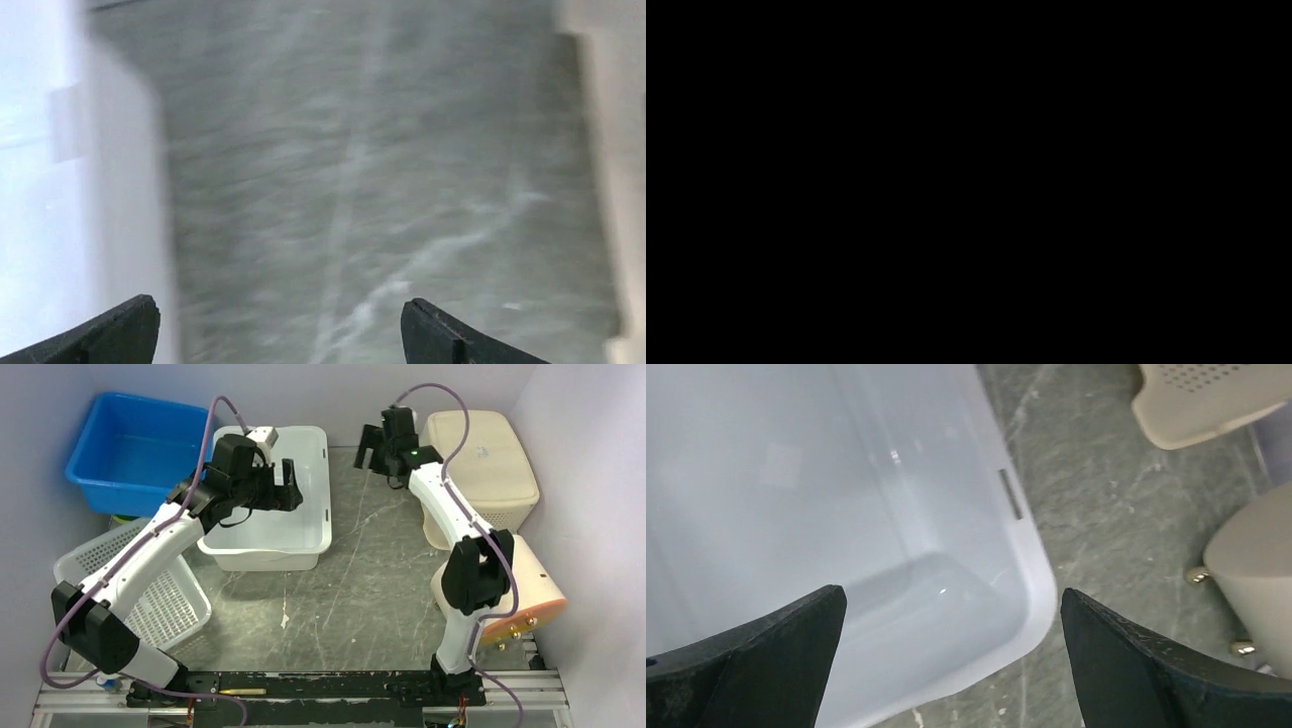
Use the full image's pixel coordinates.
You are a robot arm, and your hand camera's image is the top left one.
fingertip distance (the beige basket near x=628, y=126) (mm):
290
